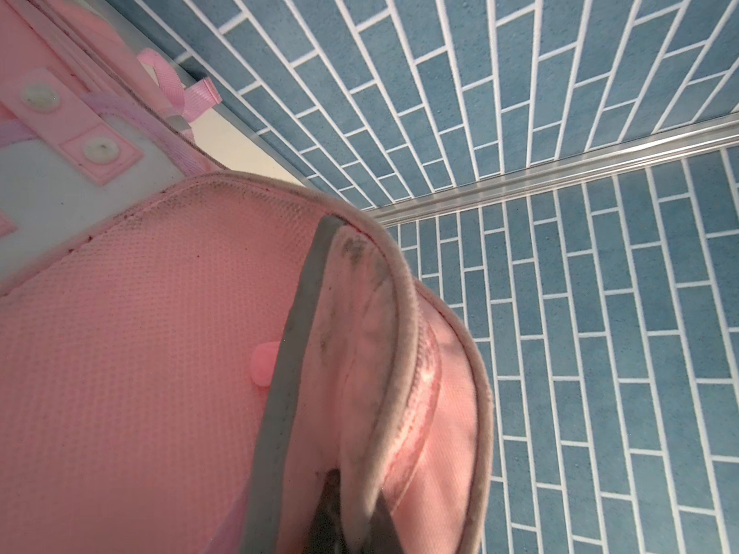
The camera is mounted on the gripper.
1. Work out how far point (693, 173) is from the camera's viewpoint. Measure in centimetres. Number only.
51.7
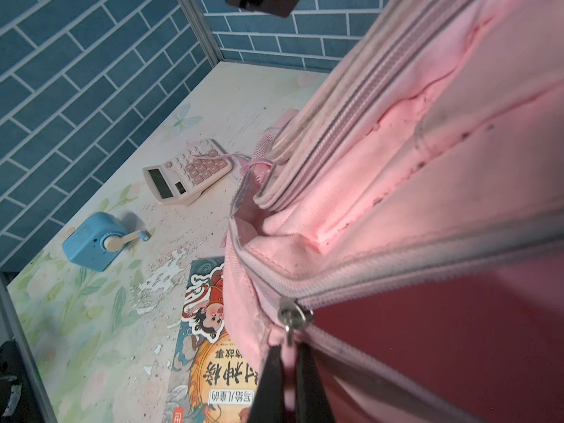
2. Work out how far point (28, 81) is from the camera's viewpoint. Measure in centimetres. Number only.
48.2
